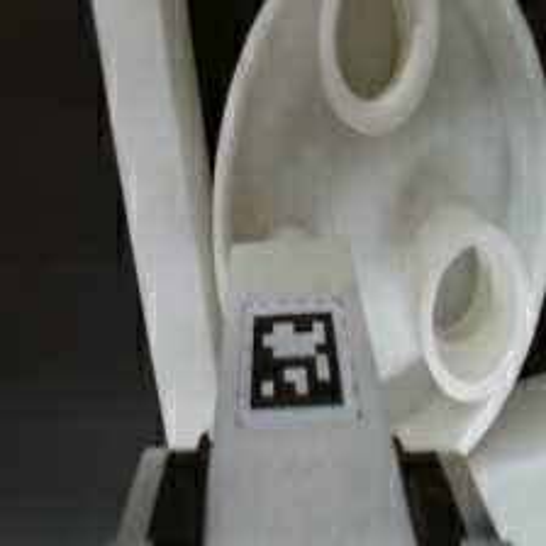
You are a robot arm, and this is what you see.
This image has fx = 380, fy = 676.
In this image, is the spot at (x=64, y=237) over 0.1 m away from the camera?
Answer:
Yes.
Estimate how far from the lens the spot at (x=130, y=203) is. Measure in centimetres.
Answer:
Approximately 12.4 cm.
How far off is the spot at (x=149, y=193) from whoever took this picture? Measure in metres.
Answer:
0.123 m.
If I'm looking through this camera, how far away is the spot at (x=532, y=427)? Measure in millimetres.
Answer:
Roughly 128 mm from the viewpoint.
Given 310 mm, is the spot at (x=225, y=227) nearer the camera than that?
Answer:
Yes.
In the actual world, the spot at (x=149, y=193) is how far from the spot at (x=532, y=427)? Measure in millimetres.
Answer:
Roughly 133 mm.
